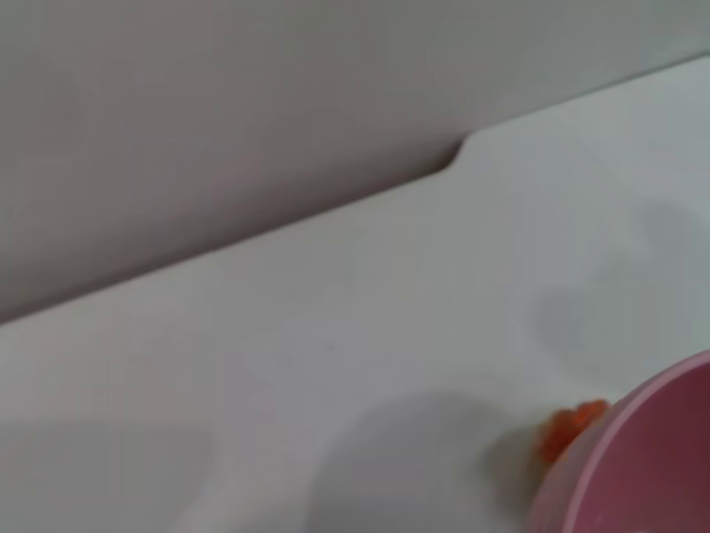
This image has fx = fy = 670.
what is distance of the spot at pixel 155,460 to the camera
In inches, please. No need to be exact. Looks like 11 in.
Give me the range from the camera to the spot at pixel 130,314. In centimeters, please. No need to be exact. 34 cm from the camera.
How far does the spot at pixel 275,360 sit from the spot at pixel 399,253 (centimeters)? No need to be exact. 11 cm or so.
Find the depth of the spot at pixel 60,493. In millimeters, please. 273 mm, roughly.
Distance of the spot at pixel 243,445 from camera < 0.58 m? Yes
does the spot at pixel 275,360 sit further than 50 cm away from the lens No
